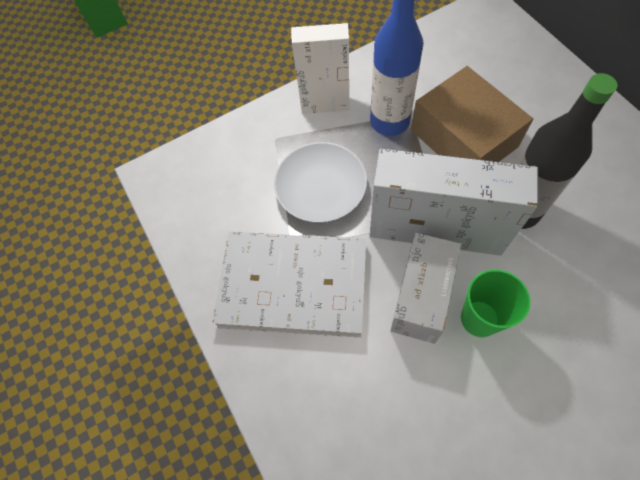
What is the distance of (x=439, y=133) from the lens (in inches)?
32.55

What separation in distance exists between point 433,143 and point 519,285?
31.8 centimetres

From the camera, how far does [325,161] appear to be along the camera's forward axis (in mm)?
873

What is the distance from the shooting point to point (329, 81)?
0.855 metres

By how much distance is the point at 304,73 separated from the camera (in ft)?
2.739

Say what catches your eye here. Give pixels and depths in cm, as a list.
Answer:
- bottle [565, 144]: 61.6 cm

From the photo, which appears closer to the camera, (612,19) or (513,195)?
(513,195)

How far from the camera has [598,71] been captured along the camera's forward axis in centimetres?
92.4

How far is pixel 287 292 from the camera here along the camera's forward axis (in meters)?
0.751

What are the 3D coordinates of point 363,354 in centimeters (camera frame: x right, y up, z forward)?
(6.6, -17.5, 73.3)

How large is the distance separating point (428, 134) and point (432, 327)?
366mm

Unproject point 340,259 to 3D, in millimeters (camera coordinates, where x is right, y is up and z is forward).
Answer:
(33, -31, 769)

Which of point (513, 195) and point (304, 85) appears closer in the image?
point (513, 195)

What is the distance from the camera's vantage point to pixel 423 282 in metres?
0.694

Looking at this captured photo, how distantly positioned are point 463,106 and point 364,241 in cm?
28.8

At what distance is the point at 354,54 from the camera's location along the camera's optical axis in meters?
0.988

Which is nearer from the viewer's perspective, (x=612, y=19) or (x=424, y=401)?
(x=424, y=401)

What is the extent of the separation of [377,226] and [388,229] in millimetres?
19
